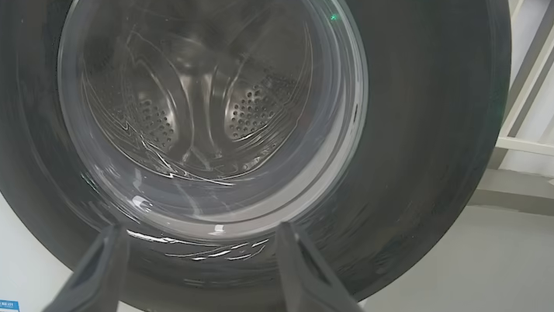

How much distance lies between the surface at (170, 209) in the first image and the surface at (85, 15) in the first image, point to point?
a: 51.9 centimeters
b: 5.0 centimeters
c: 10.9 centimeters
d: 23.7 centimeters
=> d
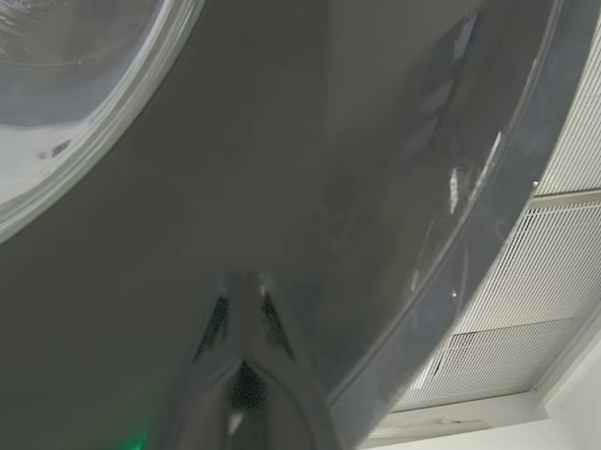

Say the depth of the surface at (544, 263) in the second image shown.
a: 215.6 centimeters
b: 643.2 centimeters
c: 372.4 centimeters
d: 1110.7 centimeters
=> a
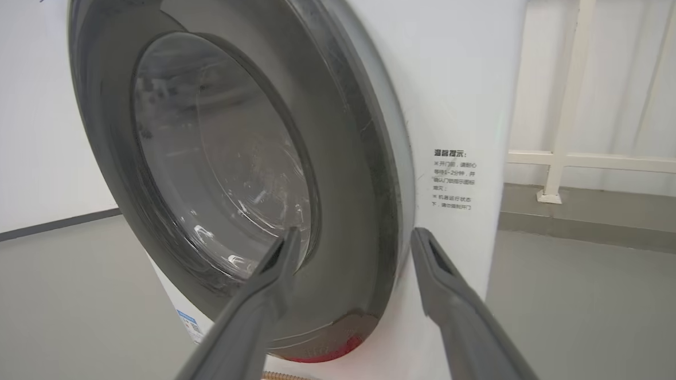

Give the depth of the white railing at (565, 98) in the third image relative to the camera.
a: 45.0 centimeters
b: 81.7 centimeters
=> b
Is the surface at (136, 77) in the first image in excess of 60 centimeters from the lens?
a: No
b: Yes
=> a
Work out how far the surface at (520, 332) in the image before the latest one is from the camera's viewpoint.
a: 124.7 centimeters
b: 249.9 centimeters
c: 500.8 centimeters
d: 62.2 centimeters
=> b
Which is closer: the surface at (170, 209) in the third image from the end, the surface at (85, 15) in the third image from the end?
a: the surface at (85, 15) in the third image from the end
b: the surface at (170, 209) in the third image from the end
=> a
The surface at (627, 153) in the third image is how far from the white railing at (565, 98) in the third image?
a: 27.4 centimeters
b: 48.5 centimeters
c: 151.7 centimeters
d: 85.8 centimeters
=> a
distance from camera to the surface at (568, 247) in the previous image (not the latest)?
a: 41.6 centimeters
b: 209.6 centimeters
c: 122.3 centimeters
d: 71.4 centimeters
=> b
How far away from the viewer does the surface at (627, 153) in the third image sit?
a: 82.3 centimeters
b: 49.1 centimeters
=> a
